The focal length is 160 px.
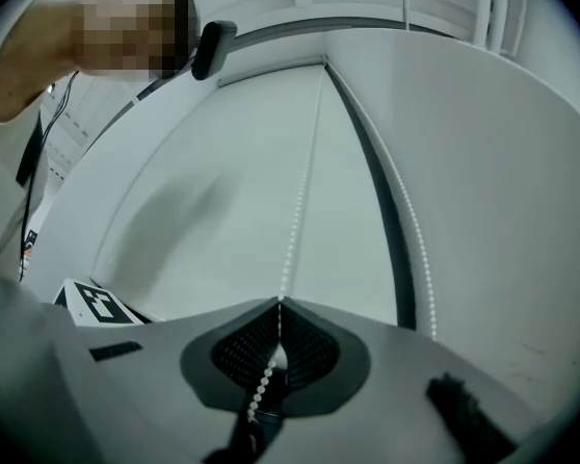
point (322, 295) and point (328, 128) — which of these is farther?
point (328, 128)

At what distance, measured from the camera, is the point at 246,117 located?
1.356 ft

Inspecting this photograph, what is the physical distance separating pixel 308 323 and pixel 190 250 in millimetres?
237

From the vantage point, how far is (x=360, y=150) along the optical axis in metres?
0.274

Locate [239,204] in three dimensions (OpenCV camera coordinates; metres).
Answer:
(-0.087, -0.047, 0.258)

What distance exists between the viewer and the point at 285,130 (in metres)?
0.337

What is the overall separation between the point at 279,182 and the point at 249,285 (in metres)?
0.175

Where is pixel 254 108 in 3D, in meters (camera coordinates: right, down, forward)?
(-0.120, -0.421, 0.436)

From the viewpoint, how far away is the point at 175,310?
0.643 ft

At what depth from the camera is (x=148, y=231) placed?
0.904ft

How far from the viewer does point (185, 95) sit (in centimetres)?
54.5

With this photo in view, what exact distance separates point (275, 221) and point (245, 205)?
0.064 meters

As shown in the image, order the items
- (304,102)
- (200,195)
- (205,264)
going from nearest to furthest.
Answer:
(205,264)
(200,195)
(304,102)

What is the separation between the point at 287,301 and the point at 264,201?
185 millimetres

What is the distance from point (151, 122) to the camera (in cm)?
41.8

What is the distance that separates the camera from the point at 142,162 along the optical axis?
427 mm

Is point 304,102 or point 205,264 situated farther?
point 304,102
